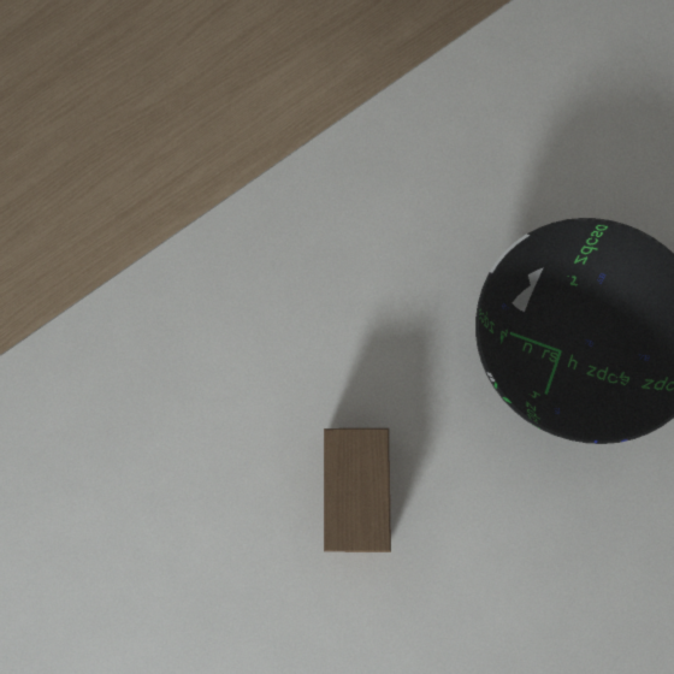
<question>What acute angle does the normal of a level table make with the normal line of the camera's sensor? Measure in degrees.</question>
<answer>11 deg</answer>
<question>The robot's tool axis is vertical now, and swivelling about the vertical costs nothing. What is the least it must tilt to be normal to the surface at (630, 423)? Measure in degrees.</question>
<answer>65 deg</answer>
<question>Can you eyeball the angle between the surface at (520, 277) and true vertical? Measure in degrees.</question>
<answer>36 deg</answer>
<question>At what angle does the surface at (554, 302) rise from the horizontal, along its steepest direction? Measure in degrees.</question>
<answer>0 deg</answer>
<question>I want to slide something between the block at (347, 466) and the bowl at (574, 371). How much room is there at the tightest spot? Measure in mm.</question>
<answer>72 mm</answer>
